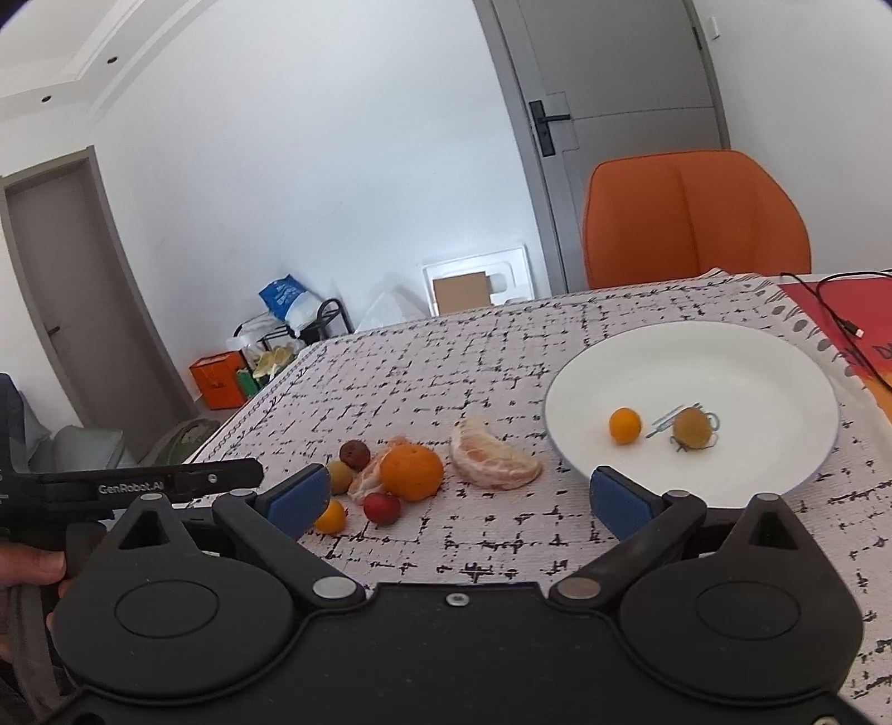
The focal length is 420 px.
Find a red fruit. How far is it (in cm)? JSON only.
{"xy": [382, 510], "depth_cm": 26.1}
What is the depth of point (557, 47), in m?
1.24
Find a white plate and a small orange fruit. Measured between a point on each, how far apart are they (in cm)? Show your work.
White plate: pixel (775, 406), depth ~ 23.0 cm
Small orange fruit: pixel (410, 469), depth ~ 26.9 cm
Difference in the image plane ~ 25.9 cm
Depth difference = 26.9 - 23.0 = 3.9 cm
Total distance = sqrt(difference in the image plane**2 + depth difference**2) = sqrt(25.9**2 + 3.9**2) = 26.2 cm
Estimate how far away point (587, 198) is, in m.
0.69
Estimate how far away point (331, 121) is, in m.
1.58
